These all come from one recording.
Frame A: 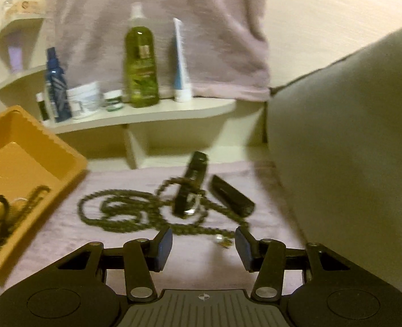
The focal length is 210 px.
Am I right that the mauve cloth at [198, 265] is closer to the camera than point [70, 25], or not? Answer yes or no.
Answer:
yes
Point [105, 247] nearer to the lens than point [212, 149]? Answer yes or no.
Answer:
yes
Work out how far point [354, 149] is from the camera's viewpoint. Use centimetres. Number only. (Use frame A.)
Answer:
13.6
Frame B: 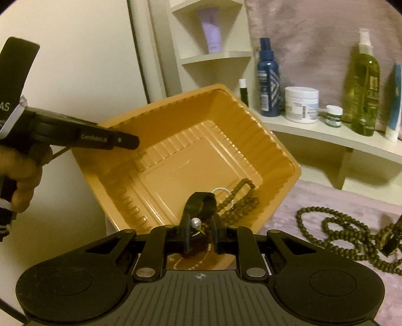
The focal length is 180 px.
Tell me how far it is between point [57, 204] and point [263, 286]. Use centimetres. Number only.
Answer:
55.8
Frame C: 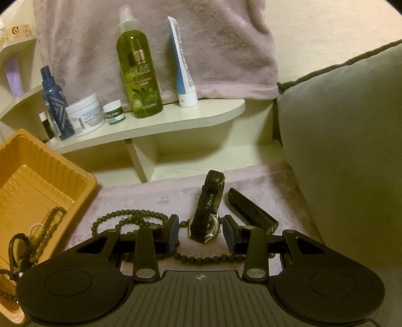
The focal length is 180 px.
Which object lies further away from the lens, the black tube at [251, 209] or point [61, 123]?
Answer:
point [61, 123]
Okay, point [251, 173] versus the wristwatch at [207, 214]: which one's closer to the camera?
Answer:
wristwatch at [207, 214]
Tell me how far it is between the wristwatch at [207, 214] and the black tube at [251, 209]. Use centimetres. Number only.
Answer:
5.3
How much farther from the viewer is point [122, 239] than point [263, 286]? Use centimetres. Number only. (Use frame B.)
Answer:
2.7
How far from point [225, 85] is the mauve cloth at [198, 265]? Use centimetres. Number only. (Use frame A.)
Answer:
28.5
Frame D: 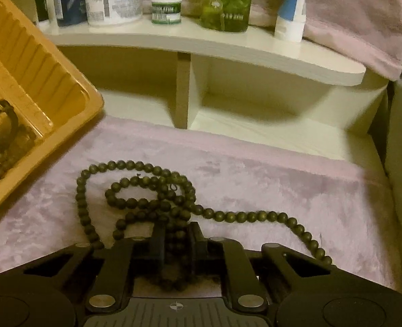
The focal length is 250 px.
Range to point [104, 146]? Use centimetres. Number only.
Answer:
23.2
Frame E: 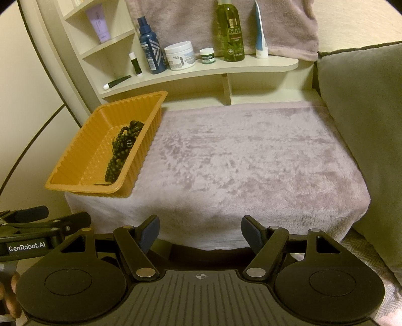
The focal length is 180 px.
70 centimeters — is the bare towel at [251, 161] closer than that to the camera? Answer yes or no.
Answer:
yes
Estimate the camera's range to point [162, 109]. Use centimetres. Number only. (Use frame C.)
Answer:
28.2
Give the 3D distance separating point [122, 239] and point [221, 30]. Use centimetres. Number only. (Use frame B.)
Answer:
44.1
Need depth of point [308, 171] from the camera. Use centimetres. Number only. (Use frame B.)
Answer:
33.2
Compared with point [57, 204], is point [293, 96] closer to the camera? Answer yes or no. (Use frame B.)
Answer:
yes
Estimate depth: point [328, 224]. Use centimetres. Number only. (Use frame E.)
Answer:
23.1
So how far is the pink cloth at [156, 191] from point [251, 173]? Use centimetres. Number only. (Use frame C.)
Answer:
14.6
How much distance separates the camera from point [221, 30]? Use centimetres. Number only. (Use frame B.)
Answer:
33.2
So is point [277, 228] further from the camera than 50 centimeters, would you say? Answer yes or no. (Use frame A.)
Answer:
no
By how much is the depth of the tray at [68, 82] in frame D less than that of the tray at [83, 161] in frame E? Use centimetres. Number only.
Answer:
15.6
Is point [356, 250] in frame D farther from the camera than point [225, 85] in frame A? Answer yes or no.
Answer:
no
